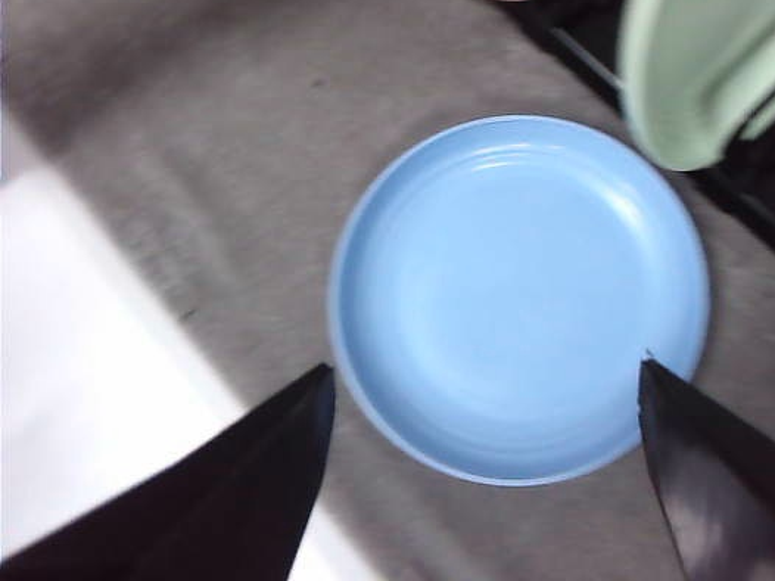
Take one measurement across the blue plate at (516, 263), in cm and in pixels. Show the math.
Real size ≈ 20.1 cm
Edges: (400, 448), (631, 151)
Size in the image = √((631 - 400)² + (448 - 151)²) = 376 px
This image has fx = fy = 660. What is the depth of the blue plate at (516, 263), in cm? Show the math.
Distance from the camera = focal length · real size / size in the image = 660 · 20.1 / 376 = 35.3 cm
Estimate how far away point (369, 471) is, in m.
0.358
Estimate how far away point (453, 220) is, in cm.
38.9
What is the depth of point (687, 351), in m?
0.347
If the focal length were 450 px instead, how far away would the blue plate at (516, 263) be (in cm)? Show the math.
Distance from the camera = focal length · real size / size in the image = 450 · 20.1 / 376 = 24.1 cm
